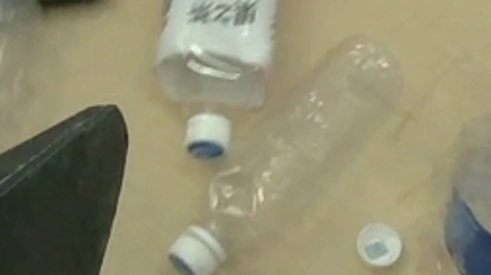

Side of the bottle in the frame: right.
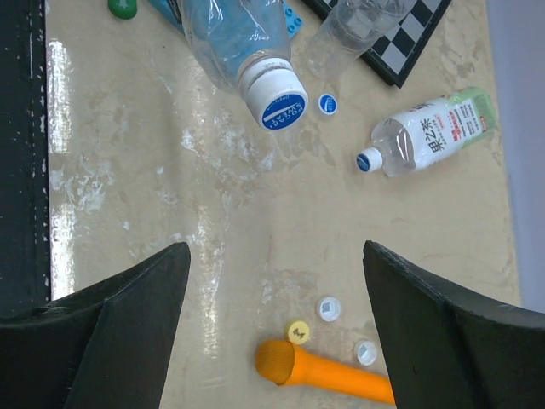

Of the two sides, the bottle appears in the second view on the right.
